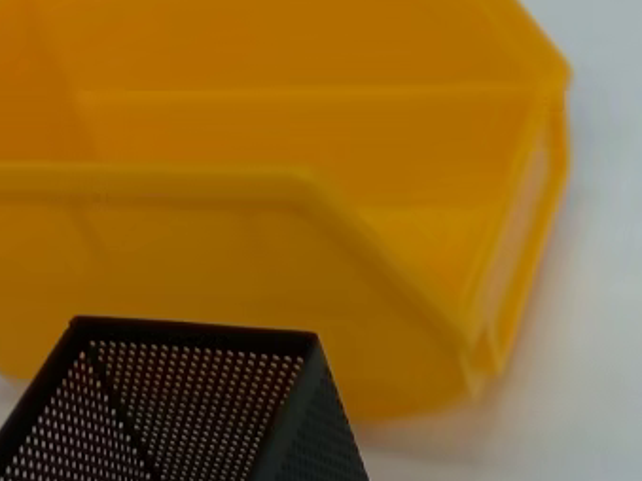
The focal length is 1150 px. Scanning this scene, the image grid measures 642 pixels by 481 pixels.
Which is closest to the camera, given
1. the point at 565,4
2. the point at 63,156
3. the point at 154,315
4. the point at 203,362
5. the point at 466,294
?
the point at 203,362

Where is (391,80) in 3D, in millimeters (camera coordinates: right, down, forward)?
(26, -59, 435)

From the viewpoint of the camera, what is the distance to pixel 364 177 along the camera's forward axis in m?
0.468

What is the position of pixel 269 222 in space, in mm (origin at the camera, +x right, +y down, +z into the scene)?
(-15, -5, 328)

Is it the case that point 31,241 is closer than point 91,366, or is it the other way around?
point 91,366

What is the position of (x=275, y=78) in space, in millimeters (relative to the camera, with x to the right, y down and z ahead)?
(-18, -63, 452)

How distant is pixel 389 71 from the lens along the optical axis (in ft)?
1.419

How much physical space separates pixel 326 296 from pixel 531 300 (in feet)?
0.347

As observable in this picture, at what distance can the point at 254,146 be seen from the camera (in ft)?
1.569

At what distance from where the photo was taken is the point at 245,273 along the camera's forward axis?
1.154 feet

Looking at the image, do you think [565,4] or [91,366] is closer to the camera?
[91,366]

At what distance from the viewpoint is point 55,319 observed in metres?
0.410

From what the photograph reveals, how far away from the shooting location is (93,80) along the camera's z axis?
0.485 meters

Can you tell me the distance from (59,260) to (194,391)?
0.098 m

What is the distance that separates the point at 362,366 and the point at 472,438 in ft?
0.149

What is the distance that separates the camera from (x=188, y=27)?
45.0cm

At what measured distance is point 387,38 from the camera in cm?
42.3

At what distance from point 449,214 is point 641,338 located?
0.328 feet

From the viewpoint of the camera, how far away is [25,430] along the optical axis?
28.2 cm

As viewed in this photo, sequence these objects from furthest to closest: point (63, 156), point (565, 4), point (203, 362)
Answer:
point (565, 4)
point (63, 156)
point (203, 362)

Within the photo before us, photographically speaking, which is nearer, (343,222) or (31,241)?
(343,222)

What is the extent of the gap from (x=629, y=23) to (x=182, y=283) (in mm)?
279

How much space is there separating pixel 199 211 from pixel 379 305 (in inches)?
2.35
